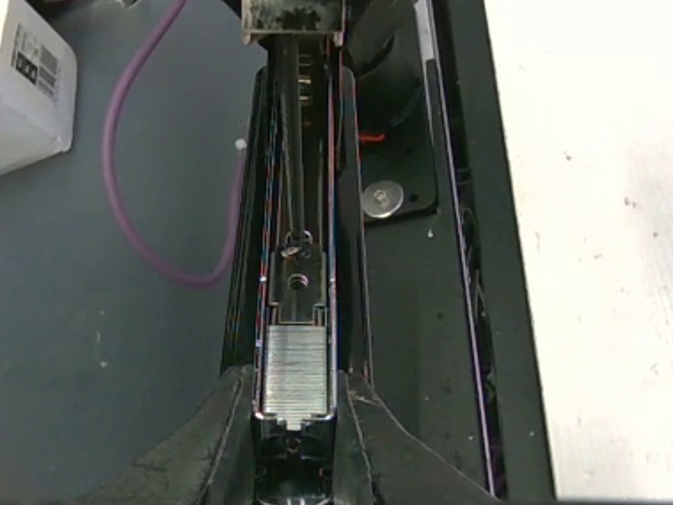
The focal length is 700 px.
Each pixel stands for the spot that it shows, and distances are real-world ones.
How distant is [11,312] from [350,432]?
1.773ft

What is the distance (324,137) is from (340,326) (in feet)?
0.12

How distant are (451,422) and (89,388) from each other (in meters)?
0.27

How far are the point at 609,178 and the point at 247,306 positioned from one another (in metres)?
0.35

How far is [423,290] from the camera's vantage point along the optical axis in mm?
443

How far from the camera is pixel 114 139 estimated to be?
62.9cm

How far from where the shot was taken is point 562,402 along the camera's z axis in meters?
0.38

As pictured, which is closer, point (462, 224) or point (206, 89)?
point (462, 224)

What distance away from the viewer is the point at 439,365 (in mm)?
416

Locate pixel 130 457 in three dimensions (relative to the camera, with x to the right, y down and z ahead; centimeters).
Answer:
(-14.0, 13.9, 46.1)

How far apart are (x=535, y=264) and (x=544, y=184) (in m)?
0.06

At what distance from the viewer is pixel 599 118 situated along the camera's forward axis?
459 millimetres

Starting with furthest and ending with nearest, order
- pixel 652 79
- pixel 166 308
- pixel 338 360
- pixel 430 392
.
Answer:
pixel 166 308, pixel 652 79, pixel 430 392, pixel 338 360

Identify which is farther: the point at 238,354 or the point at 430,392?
the point at 430,392

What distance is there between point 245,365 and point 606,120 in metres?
0.39

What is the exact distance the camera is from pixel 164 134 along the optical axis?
608 millimetres

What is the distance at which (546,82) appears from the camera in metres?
0.49

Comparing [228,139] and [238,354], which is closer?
[238,354]

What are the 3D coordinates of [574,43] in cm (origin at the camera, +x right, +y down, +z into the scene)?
(16.3, -14.3, 49.6)

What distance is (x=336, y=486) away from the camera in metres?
0.12

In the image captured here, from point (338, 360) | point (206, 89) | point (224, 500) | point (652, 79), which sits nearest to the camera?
point (224, 500)

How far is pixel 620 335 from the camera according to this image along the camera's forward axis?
38.6 centimetres

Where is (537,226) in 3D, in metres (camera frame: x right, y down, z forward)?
(0.123, -0.015, 0.437)
